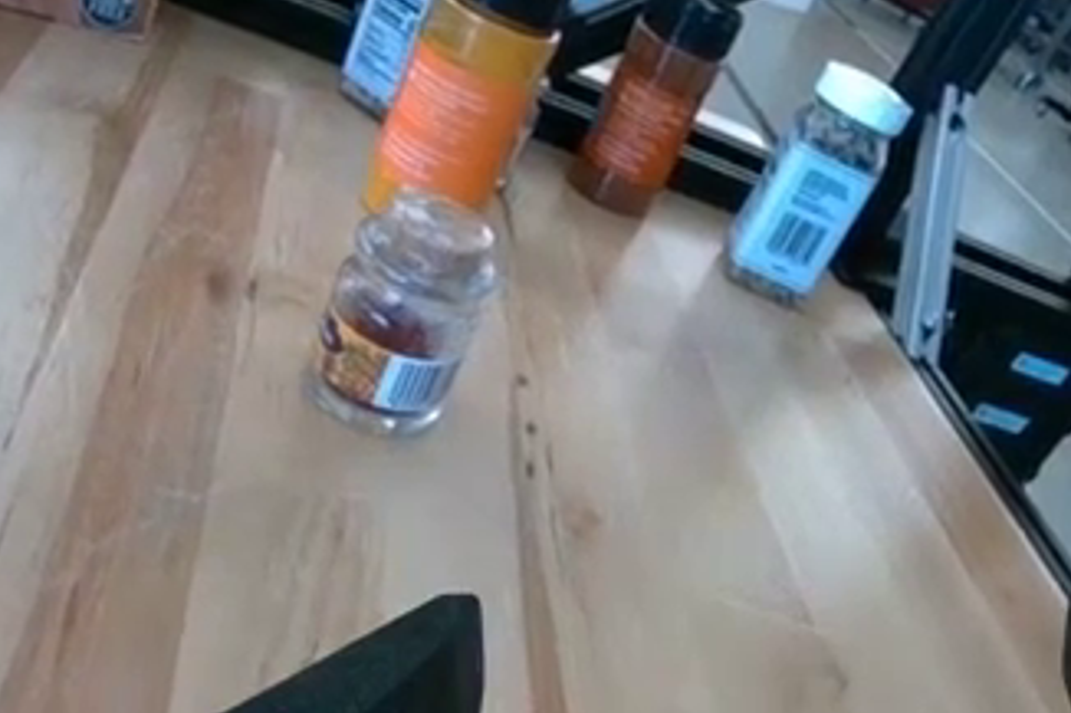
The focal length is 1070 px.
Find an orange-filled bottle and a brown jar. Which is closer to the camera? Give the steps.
Orange-filled bottle: at (494, 27), depth ~ 36.6 cm
Brown jar: at (681, 37), depth ~ 47.9 cm
Comparison: 36.6 < 47.9
Answer: orange-filled bottle
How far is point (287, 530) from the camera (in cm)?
26.0
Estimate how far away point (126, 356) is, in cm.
28.1
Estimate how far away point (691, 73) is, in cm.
48.7
